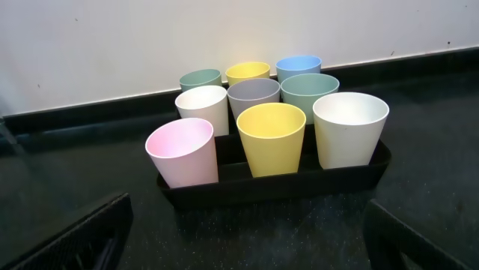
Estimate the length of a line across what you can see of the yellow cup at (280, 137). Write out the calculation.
True span ≈ 7.1 cm
Edge pixels: (241, 142), (303, 135)
Span in the image = √((303 - 241)² + (142 - 135)²) = 62 px
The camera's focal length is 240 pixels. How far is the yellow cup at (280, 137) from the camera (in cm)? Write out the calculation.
Distance = focal length · true span / span in the image = 240 · 7.1 / 62 = 27.5 cm
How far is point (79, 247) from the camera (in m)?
0.069
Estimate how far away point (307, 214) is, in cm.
28.0
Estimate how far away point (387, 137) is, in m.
0.376
